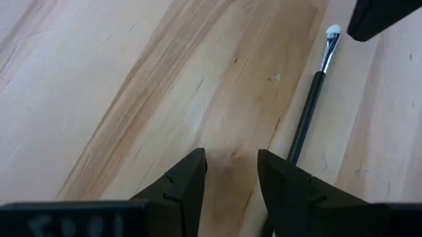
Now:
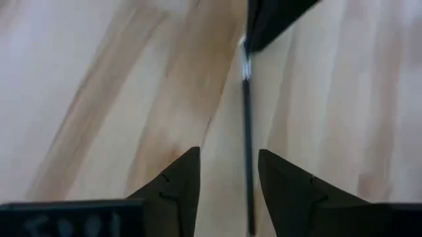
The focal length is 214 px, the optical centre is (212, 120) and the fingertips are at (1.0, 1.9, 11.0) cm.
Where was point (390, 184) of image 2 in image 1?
out of view
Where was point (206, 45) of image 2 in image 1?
[280, 34]
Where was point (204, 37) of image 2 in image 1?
[279, 24]
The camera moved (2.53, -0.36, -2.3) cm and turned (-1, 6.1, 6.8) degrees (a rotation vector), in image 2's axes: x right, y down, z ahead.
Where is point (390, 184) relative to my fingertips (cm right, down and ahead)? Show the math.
In image 1: out of view, so can't triangulate
Depth ≈ 18.6 cm
Right of the camera ≈ 15.6 cm
Down from the camera ≈ 5.7 cm
From the fingertips = (right, down, depth) - fingertips = (15.6, 5.7, 18.6) - (1.0, 1.9, 11.0) = (14.6, 3.8, 7.6) cm
Would the fingertips close on that exact spot? no
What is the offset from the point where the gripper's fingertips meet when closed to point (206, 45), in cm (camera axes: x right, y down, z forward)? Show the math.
In image 1: (280, 34)
Lens distortion: small
Without the rotation = (280, 34) rotated by (1, -6.1, -6.8) degrees = (246, 26)
Parallax in x = 246 - 206 = 40 px
Pixels from centre = 246 - 212 = 34 px
Depth = (focal length · move right - pixels from centre · move ahead) / parallax = (214 · 2.53 - 34 · (-2.3)) / 40 = (541.42 - (-78.2)) / 40 = 619.62 / 40 = 15.5 cm
Right of the camera = (x - centre x) · depth / focal length = (206 - 212) · 15.5 / 214 = -0.4 cm
Down from the camera = (y - centre y) · depth / focal length = (45 - 120) · 15.5 / 214 = -5.4 cm
From the fingertips = (right, down, depth) - fingertips = (-0.4, -5.4, 15.5) - (1.0, 1.9, 11.0) = (-1.4, -7.3, 4.5) cm
Would the fingertips close on that exact spot? no
